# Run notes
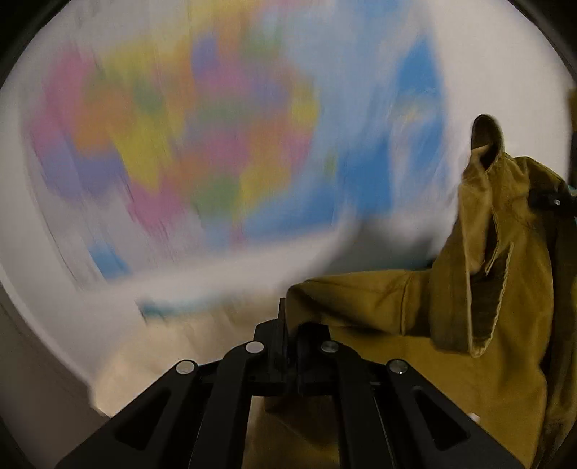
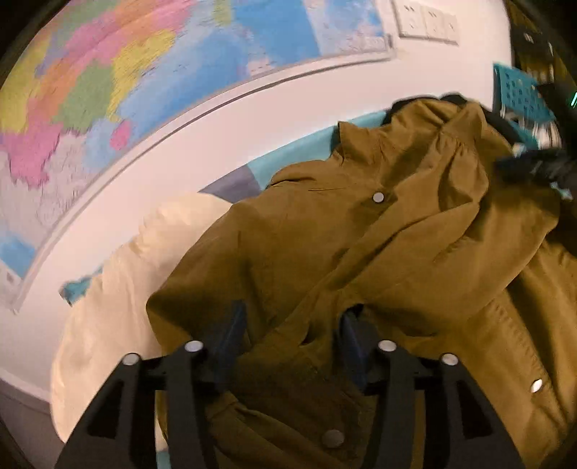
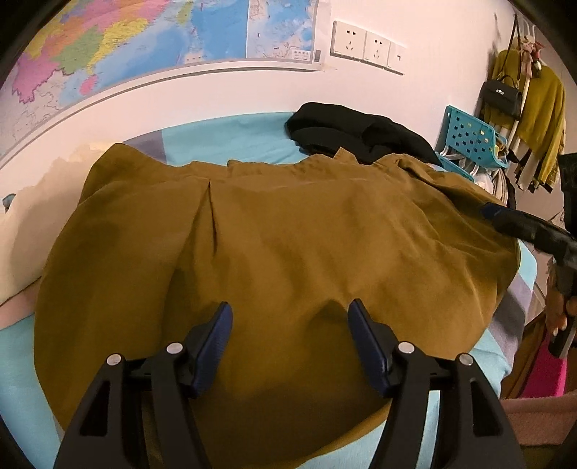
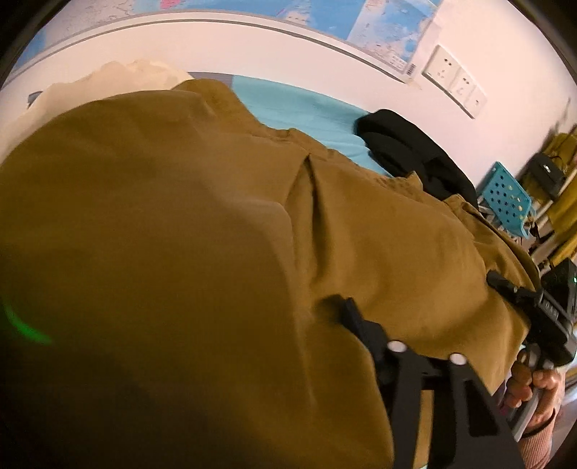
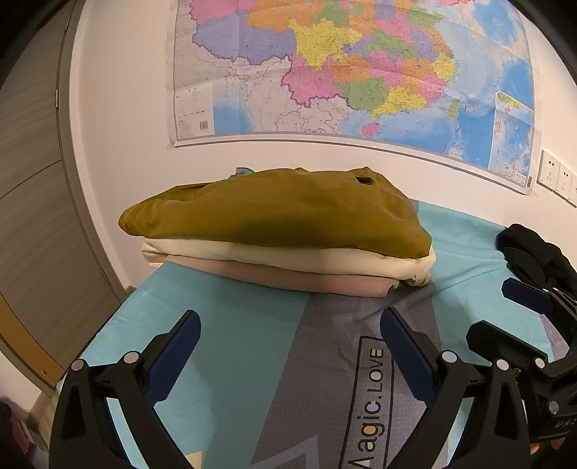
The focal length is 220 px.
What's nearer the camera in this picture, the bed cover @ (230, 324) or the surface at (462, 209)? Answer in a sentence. Of the bed cover @ (230, 324) and the surface at (462, 209), nearest the camera position is the bed cover @ (230, 324).
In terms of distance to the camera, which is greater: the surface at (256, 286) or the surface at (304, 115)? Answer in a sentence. Between the surface at (256, 286) and the surface at (304, 115), the greater distance from the camera belongs to the surface at (304, 115).
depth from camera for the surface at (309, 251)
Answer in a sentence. Along the camera's viewing axis, the surface at (309, 251) is 23 centimetres out.
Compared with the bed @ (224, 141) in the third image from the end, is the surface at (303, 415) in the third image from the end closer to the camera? yes
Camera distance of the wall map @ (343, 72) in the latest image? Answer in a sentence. The distance from the camera to the wall map @ (343, 72) in the latest image comes out to 32 centimetres.
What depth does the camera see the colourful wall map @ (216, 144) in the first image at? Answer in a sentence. The colourful wall map @ (216, 144) in the first image lies at roughly 28 centimetres from the camera.
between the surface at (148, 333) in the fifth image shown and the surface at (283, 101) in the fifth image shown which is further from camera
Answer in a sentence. Of the surface at (148, 333) in the fifth image shown and the surface at (283, 101) in the fifth image shown, the one with the larger depth is the surface at (283, 101) in the fifth image shown.
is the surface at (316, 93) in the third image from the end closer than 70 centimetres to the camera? yes
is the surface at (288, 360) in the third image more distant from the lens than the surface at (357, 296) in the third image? no
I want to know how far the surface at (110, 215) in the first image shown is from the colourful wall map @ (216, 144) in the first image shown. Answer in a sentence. Between the surface at (110, 215) in the first image shown and the colourful wall map @ (216, 144) in the first image shown, the distance is 25 centimetres.
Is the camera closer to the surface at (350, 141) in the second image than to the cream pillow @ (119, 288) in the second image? no
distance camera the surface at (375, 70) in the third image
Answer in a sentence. The z-distance from the camera to the surface at (375, 70) in the third image is 37 centimetres.
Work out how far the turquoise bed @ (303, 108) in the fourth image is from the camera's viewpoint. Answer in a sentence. The turquoise bed @ (303, 108) in the fourth image is at a depth of 32 centimetres.
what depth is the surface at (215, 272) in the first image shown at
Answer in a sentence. The range from the camera to the surface at (215, 272) in the first image shown is 40 centimetres.
